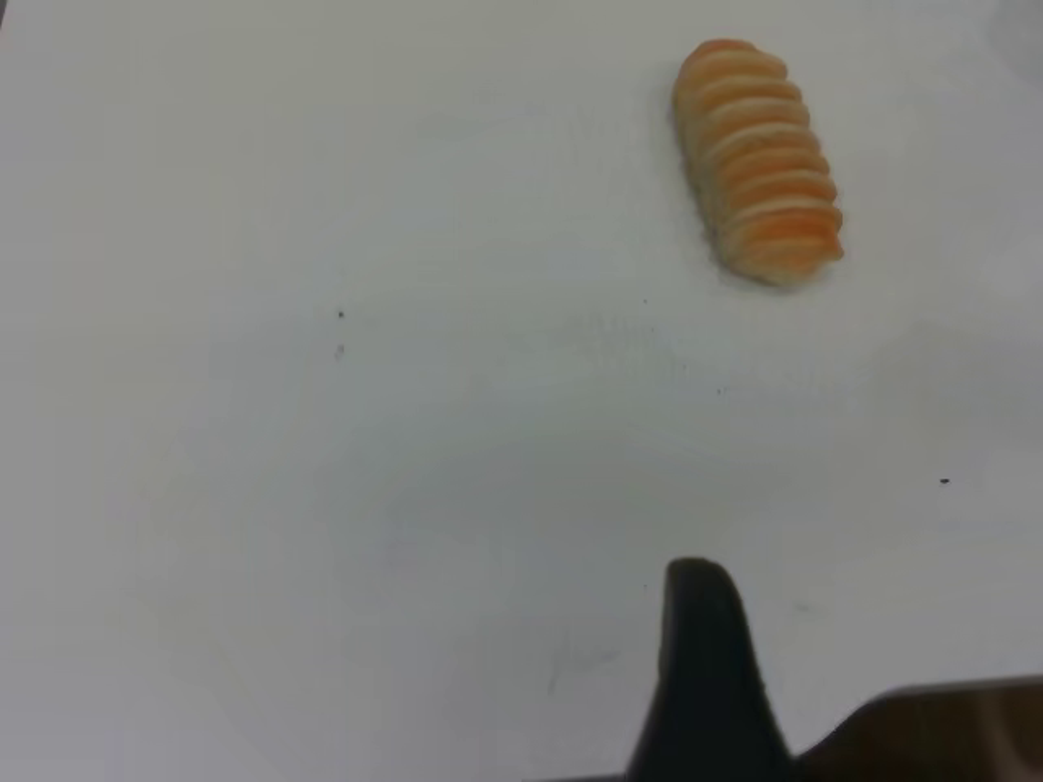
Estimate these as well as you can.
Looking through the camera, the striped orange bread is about 48.7 centimetres away.
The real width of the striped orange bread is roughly 6.4 centimetres.
